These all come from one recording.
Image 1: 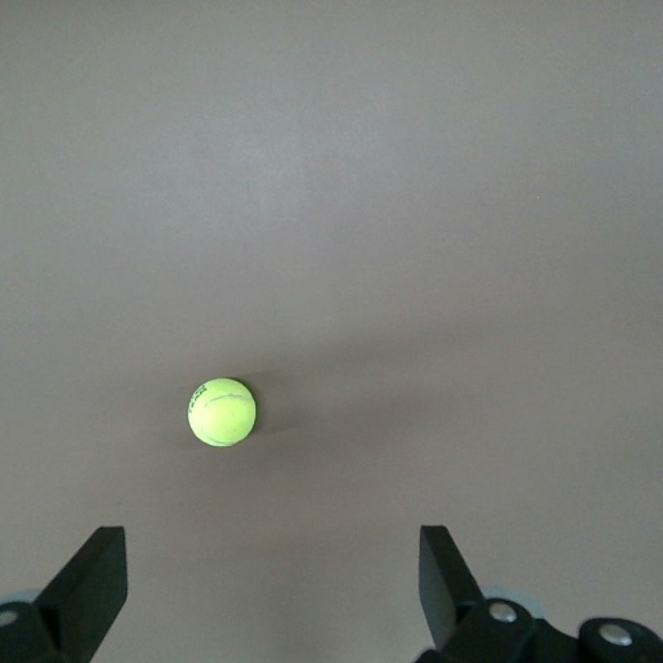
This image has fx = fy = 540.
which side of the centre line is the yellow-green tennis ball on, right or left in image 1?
left
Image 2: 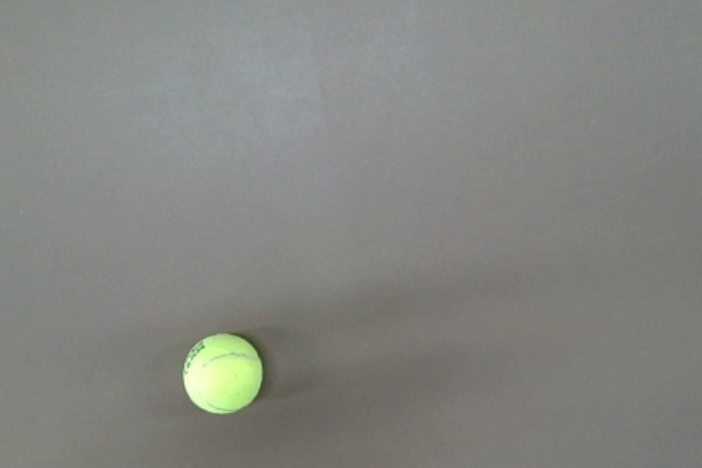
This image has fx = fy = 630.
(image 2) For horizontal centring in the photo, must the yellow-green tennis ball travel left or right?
right
